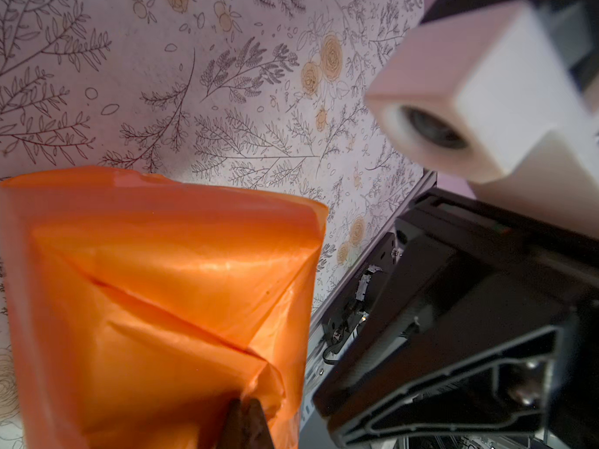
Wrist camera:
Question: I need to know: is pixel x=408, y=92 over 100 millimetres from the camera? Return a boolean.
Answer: False

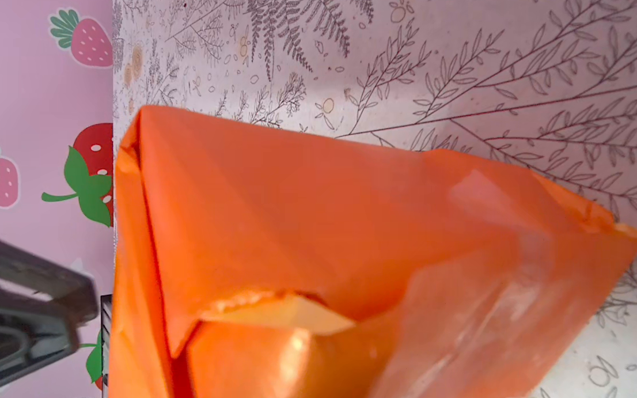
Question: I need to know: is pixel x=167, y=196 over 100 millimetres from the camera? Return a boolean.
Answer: False

